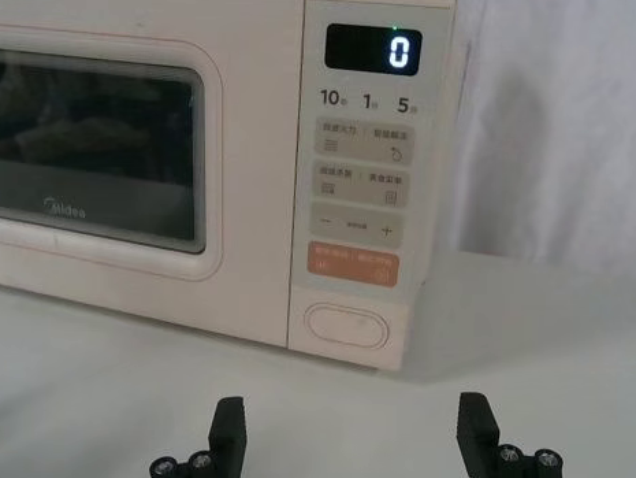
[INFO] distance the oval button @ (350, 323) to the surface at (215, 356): 10.5 centimetres
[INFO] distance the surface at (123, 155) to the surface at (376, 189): 17.5 centimetres
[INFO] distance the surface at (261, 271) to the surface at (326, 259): 4.7 centimetres
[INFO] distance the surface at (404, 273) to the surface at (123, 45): 22.3 centimetres
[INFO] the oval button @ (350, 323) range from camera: 35.8 centimetres
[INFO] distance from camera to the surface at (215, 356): 39.0 centimetres
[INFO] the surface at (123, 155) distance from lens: 36.6 centimetres
